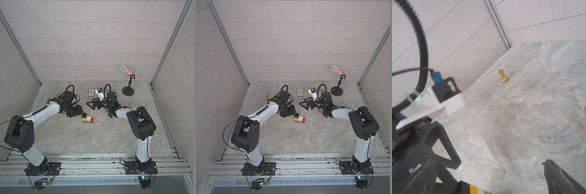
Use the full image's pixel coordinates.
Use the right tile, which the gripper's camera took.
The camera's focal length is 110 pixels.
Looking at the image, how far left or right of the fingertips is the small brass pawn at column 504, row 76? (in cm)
Looks like 5.8 centimetres to the right.
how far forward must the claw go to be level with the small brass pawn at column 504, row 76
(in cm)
37.8 centimetres.
